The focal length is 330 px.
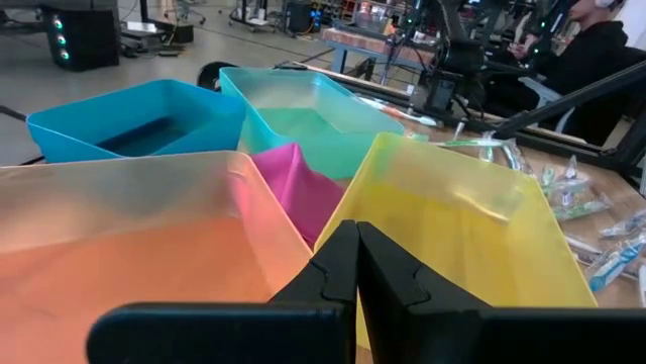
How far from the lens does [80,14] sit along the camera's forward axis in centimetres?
286.1

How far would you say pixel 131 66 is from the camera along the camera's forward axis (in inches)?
125.65

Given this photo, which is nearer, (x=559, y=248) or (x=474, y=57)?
(x=559, y=248)

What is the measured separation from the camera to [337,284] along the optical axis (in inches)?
2.55

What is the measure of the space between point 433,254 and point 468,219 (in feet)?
0.37

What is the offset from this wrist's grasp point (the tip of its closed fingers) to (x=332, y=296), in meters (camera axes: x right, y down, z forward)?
(-0.009, 0.001, -0.050)

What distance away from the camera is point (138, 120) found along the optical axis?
46.0cm

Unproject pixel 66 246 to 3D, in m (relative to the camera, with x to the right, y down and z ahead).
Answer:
(-0.227, 0.054, 0.283)

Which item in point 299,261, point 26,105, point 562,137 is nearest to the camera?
point 299,261

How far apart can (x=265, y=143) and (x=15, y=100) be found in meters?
2.77

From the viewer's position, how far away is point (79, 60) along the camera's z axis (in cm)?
296.6

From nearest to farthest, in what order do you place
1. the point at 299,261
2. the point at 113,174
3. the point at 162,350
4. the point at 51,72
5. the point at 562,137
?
1. the point at 162,350
2. the point at 299,261
3. the point at 113,174
4. the point at 562,137
5. the point at 51,72

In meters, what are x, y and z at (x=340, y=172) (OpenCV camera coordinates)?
(0.023, -0.018, 0.473)

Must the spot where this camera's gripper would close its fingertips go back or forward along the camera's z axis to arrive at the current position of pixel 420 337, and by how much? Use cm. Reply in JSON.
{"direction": "back", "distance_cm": 5.7}

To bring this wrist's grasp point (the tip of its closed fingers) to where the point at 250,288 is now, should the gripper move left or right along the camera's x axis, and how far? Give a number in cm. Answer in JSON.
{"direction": "left", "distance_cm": 7.4}

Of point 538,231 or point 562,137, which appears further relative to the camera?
point 562,137

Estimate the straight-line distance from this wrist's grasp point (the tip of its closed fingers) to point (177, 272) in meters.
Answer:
0.23

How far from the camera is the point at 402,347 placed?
0.06 metres

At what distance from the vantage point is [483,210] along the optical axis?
46.1 centimetres

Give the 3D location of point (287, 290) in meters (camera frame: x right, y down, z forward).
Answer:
(-0.007, 0.020, 0.062)

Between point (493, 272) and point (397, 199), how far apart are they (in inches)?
5.79

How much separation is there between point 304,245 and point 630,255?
448mm

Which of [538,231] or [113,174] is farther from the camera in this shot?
[538,231]

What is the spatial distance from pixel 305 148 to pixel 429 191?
192 millimetres

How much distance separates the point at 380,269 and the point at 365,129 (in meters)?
0.53

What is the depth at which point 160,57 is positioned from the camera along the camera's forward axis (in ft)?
11.50

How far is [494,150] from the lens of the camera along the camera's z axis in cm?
72.0
